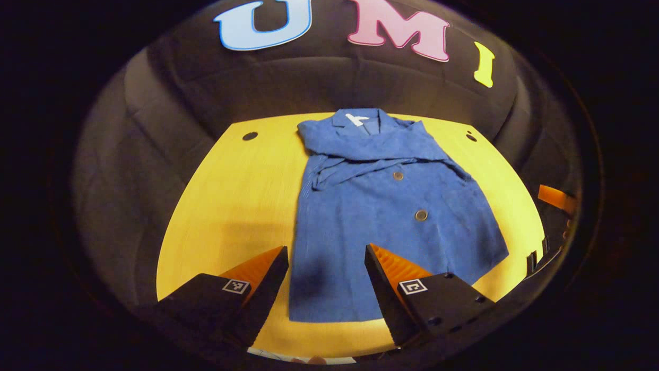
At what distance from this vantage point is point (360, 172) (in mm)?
348

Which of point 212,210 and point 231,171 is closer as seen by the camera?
point 212,210

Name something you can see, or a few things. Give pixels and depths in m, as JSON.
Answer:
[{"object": "yellow table", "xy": [236, 191], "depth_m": 0.347}, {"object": "blue buttoned garment", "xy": [389, 207], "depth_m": 0.292}]

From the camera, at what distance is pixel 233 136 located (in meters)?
0.526

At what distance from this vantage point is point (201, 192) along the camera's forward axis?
0.347m

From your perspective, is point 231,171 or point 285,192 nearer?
point 285,192

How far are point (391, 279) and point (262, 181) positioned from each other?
35.0 cm

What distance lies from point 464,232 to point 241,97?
787mm

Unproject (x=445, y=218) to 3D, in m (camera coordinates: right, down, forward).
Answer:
(0.221, 0.069, 0.261)

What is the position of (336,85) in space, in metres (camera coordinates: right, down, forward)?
(0.026, -0.389, 0.488)

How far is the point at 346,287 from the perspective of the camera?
0.661 ft

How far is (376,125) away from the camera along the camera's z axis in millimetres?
520

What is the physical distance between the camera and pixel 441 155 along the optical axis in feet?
1.238

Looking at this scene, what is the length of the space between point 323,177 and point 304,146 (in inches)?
6.00

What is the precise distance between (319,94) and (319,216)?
48.6cm

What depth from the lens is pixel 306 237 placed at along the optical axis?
0.865 ft

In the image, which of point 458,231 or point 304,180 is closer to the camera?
point 458,231

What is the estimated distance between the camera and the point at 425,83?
441mm
